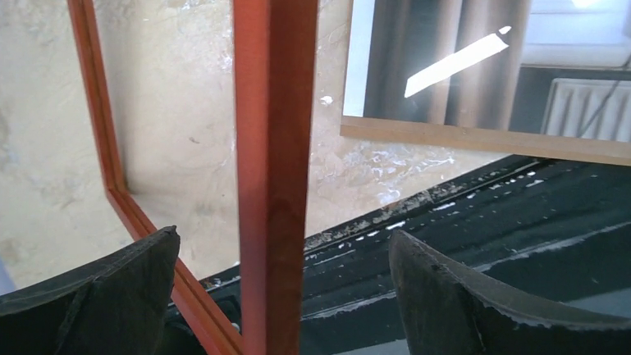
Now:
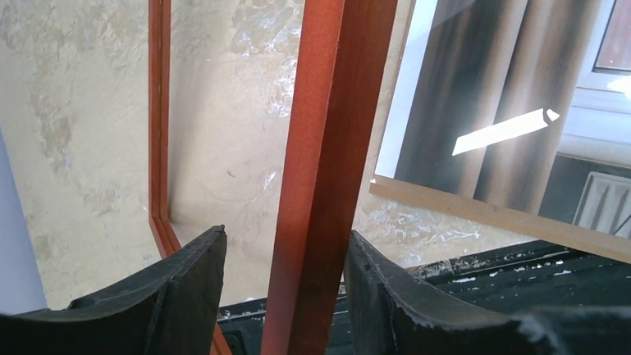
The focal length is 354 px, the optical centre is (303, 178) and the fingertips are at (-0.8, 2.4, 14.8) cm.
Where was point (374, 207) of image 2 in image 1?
[347, 150]
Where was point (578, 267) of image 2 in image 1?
[549, 175]
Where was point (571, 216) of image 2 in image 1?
[539, 126]
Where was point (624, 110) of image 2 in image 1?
[581, 10]
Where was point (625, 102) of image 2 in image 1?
[580, 3]
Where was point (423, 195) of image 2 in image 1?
[395, 129]
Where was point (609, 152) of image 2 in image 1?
[569, 55]
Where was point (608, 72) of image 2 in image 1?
out of view
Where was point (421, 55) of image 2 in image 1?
out of view
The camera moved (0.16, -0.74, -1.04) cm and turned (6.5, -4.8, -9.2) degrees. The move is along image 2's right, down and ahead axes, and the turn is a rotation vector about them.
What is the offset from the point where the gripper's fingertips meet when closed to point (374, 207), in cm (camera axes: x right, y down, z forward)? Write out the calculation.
Match in image 1: (347, 150)
Lens distortion: small
With the camera's turn undone = (347, 150) rotated by (-6.5, 4.8, 9.2) degrees = (378, 200)
Shift in y = 200 - 207 = -7 px, too small to triangulate
Depth by eye ~ 32.2 cm
Right of the camera = (x - centre x) * depth / focal length = (374 - 303) * 32.2 / 354 = 6.5 cm
Down from the camera = (y - centre y) * depth / focal length = (207 - 178) * 32.2 / 354 = 2.6 cm
Offset = (right, down, depth) - fingertips = (6.5, 2.6, 32.2) - (-0.8, 2.4, 14.8) = (7.3, 0.2, 17.4) cm
Between the fingers? no
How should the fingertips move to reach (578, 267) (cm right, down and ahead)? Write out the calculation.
Match in image 1: (549, 175)
Lens distortion: small, but the parallax is too slight for a reliable depth
Depth by eye ~ 26.0 cm
Right of the camera ~ 20.6 cm
Down from the camera ~ 6.7 cm
Offset = (right, down, depth) - fingertips = (20.6, 6.7, 26.0) - (-0.8, 2.4, 14.8) = (21.4, 4.3, 11.2) cm
Between the fingers? no
